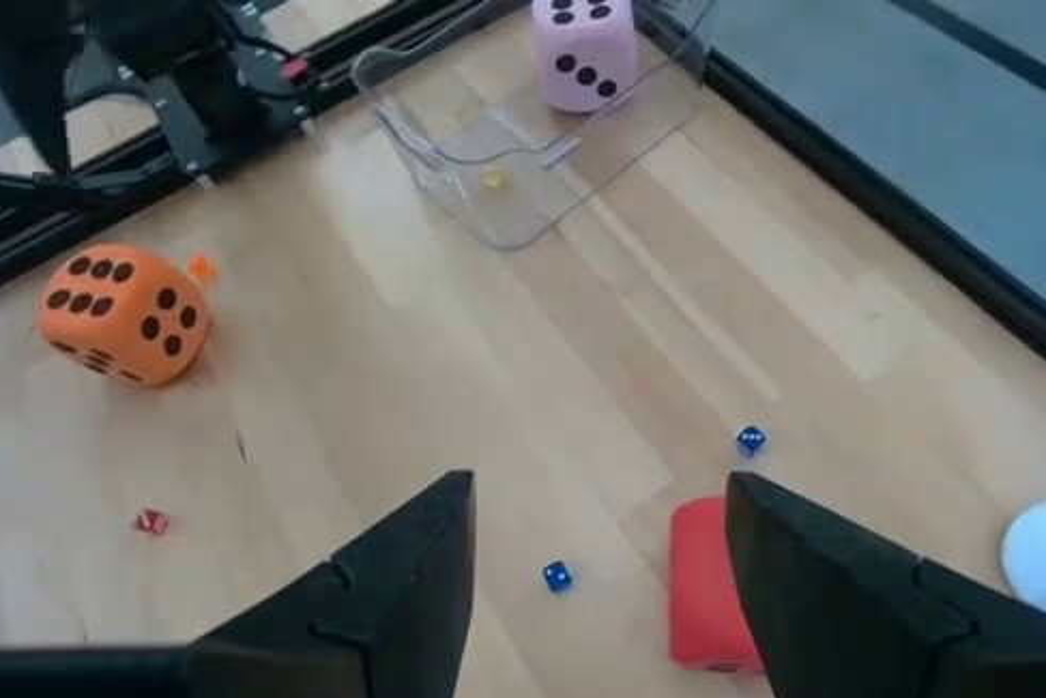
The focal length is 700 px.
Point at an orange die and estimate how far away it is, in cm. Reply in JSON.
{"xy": [125, 310], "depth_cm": 47.9}
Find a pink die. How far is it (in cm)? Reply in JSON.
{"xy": [570, 67], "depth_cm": 57.3}
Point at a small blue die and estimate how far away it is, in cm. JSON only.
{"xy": [555, 572], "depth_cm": 42.0}
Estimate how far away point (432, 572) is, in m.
0.078
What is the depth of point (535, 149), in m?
0.597
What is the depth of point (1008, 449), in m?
0.424
